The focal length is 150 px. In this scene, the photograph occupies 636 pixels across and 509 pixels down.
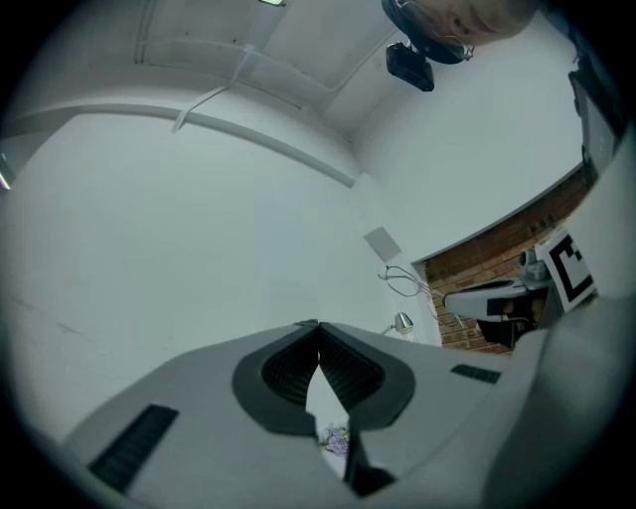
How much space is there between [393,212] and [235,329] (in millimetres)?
1089

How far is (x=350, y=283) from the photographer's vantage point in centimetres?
69.2

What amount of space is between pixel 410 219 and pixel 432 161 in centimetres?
42.5

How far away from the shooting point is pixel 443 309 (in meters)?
0.720

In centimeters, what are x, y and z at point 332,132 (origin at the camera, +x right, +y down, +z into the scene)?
(16.0, -131.4, 137.2)

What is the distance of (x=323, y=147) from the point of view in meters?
1.056

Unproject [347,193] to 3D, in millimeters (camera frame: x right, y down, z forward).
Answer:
(220, -447, 1061)

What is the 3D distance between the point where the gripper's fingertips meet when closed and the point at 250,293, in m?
0.397

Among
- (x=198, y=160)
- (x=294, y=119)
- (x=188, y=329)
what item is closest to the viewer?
(x=188, y=329)

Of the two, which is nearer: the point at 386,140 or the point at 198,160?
the point at 198,160

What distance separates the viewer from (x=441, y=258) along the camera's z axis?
789mm

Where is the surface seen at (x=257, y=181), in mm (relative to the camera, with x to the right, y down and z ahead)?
(-279, -335, 633)

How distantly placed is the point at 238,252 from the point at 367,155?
1429 mm

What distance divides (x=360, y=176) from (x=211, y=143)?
3.374 feet

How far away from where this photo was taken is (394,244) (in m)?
0.840

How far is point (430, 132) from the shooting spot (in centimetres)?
73.9

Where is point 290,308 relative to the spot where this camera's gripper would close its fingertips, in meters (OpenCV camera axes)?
(-0.100, 0.135, 0.376)

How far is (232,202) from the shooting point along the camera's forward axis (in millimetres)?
519

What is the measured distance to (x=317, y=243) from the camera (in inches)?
26.88

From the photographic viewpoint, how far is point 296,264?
572 mm

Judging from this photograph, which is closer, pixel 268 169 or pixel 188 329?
pixel 188 329

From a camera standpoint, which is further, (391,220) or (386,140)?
(386,140)

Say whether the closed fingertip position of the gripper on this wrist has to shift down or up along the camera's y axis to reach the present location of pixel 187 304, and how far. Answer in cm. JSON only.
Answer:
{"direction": "down", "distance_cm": 8.7}

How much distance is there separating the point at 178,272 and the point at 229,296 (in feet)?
0.540

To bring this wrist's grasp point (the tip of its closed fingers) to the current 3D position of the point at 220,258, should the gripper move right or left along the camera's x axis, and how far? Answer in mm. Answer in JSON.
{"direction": "left", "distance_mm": 313}

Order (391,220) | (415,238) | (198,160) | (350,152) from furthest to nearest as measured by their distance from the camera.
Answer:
1. (350,152)
2. (391,220)
3. (415,238)
4. (198,160)

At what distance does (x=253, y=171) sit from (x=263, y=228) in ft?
1.083
